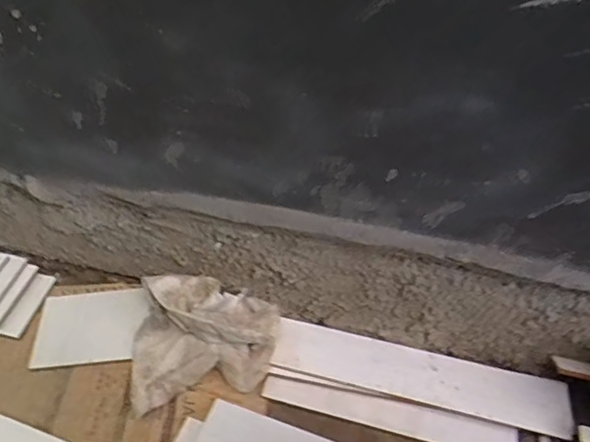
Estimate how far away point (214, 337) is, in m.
0.854
